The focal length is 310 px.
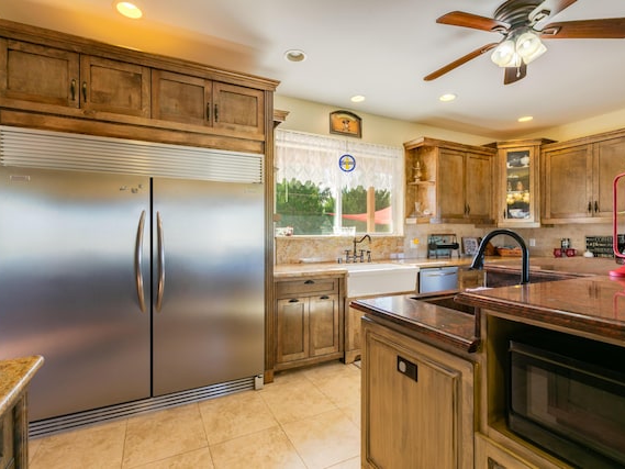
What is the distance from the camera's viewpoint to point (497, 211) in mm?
4312

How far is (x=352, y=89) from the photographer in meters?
3.08

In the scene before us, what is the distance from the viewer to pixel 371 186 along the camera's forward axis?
3.86m

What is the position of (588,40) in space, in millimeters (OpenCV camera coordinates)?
(2011, -1420, 2295)

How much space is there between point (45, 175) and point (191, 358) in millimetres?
1503

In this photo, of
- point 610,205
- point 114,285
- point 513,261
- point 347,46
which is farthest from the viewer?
point 610,205

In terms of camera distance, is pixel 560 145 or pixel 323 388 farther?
pixel 560 145

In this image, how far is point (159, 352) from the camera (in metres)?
2.09

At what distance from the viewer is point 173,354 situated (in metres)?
2.13

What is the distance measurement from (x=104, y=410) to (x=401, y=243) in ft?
11.2

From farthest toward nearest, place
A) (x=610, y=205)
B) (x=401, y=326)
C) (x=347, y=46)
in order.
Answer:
1. (x=610, y=205)
2. (x=347, y=46)
3. (x=401, y=326)

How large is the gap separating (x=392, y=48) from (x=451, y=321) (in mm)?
2147

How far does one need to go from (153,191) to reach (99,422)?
61.6 inches

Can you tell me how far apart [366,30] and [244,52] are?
95 centimetres

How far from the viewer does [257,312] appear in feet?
7.89

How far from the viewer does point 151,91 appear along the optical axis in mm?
2104

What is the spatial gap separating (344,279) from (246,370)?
1.15 meters

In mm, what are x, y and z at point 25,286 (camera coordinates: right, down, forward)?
(-1694, 305, 1758)

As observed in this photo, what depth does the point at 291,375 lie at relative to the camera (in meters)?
2.70

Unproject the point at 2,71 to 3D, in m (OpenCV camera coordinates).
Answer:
(-1.82, -0.96, 1.75)

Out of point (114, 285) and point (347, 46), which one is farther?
point (347, 46)

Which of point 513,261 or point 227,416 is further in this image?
point 513,261

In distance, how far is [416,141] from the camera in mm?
3845
